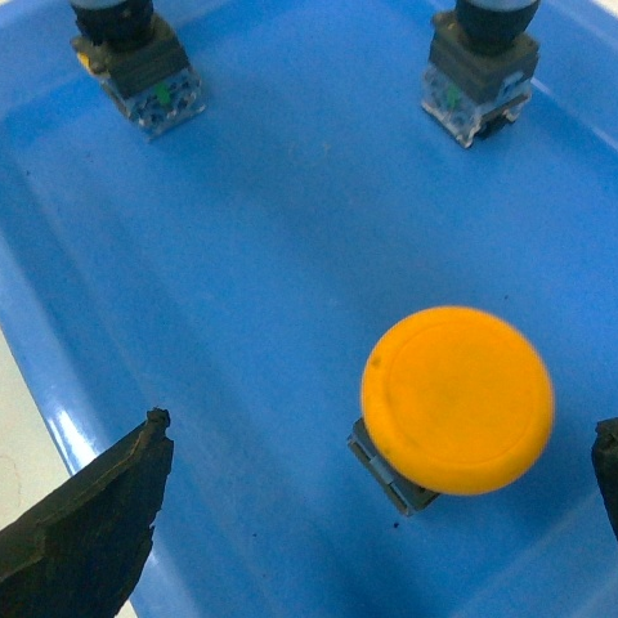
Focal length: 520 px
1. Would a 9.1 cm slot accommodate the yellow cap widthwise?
yes
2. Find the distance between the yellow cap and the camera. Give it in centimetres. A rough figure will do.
Estimated at 10 cm.
